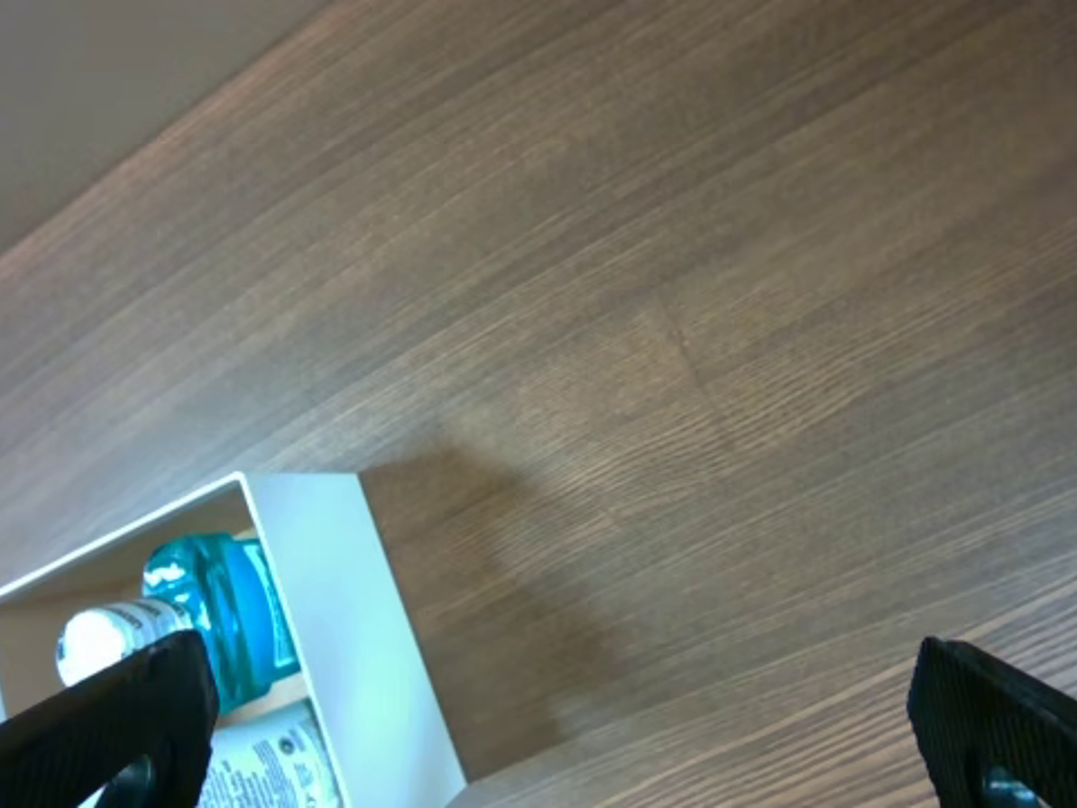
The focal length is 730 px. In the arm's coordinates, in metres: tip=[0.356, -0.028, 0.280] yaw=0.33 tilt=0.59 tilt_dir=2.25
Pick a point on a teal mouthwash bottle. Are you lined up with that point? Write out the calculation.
Teal mouthwash bottle: at (212, 595)
Going straight down, the gripper lands at: (708, 536)
Gap right in the image ≈ -0.196 m
Gap up in the image ≈ -0.022 m
Image right, in the arm's axes = (cos(yaw), sin(yaw)) = (cos(0.33), sin(0.33)) = (0.946, 0.324)
Image up, in the arm's axes = (-sin(yaw), cos(yaw)) = (-0.324, 0.946)
Move = gap right * image right + gap up * image up = -0.196 * (0.946, 0.324) + (-0.022) * (-0.324, 0.946) = (-0.178, -0.084) m
New position = tip + move = (0.356, -0.028) + (-0.178, -0.084) = (0.178, -0.112) m
Length of the move = sqrt((-0.178)^2 + (-0.084)^2) = 0.197 m
Lined up (within 0.02 m)? 0.197 >= 0.02, so no
